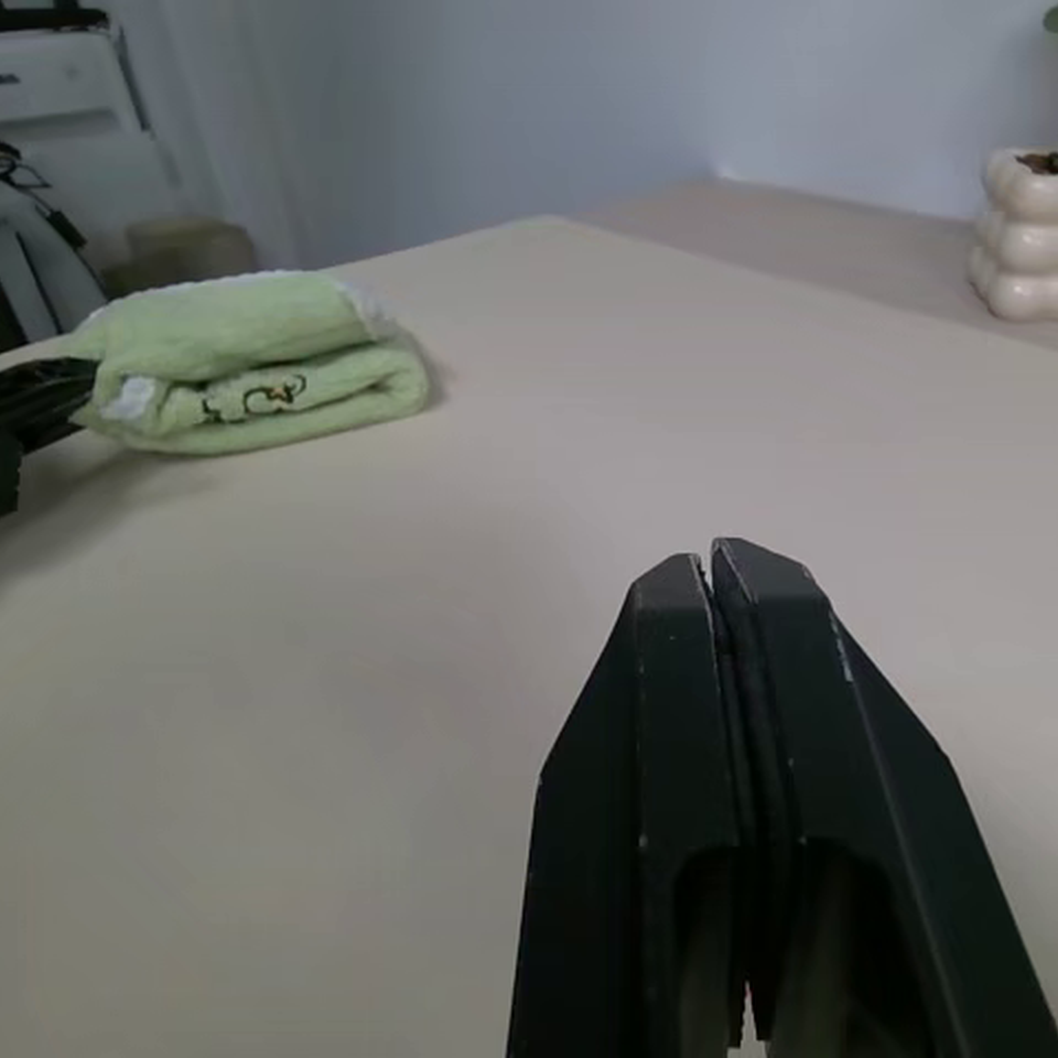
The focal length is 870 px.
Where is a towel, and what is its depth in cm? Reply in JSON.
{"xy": [270, 358], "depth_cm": 40.0}
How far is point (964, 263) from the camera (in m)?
0.579
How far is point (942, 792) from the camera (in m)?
0.064
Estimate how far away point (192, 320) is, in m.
0.401
